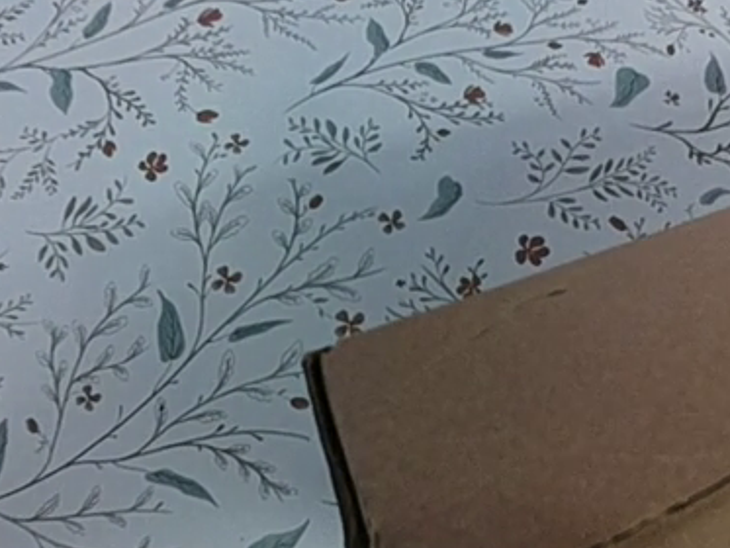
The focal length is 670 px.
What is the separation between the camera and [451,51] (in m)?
0.357

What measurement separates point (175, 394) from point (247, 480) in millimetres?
52

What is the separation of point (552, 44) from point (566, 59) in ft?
0.043

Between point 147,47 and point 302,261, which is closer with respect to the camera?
point 302,261

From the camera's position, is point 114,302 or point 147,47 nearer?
point 114,302

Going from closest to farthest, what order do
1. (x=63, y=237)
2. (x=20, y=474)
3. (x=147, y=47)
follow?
(x=20, y=474)
(x=63, y=237)
(x=147, y=47)

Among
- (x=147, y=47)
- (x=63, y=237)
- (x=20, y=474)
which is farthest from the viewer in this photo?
(x=147, y=47)

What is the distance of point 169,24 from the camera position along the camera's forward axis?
0.375 metres

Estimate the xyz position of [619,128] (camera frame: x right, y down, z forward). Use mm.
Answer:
(136, -79, 336)

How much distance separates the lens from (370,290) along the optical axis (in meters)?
0.308

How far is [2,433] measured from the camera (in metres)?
0.288

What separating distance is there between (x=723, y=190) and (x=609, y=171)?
0.066 meters

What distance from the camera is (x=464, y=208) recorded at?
1.053 ft

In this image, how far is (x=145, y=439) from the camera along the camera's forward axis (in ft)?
0.938

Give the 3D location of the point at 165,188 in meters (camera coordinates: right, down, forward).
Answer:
(-0.103, -0.044, 0.332)

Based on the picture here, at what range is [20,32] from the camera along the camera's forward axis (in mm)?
383

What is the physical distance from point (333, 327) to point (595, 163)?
15.8 centimetres

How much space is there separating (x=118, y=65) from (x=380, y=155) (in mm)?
170

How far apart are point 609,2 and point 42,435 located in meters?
0.399

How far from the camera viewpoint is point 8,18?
0.390 metres

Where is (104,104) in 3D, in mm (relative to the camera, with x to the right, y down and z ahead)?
(-149, -97, 355)

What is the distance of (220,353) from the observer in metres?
0.299

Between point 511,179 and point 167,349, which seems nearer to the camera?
point 167,349
